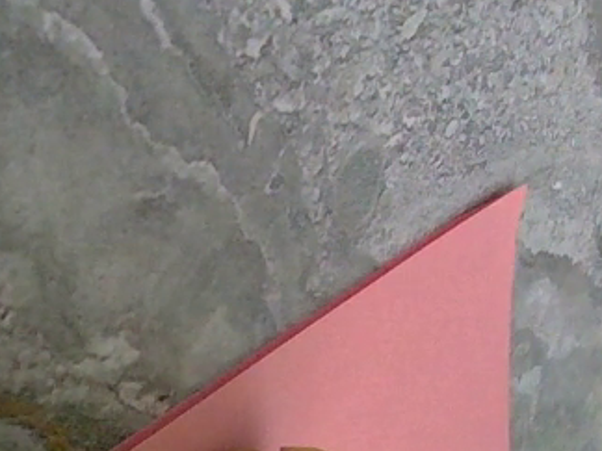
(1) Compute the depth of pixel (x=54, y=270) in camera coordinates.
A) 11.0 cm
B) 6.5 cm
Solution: B
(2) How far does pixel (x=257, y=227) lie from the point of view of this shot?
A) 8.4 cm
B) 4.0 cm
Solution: A
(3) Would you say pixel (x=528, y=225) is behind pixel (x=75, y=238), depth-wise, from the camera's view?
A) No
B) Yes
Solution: B
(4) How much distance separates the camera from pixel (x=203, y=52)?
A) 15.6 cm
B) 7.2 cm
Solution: B
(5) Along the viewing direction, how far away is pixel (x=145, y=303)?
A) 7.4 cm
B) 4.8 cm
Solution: A
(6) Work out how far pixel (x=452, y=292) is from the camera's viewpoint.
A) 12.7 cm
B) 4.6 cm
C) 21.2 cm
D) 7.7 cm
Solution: A
